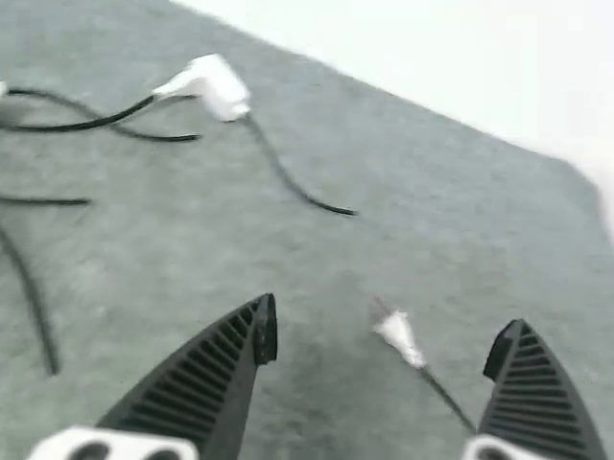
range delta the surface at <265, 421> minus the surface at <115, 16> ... -12.4cm
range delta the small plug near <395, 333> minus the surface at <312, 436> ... 6.0cm
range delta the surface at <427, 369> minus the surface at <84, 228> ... 4.7cm
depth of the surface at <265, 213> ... 32.7cm
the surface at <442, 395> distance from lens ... 30.7cm
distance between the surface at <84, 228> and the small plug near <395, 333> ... 21.9cm
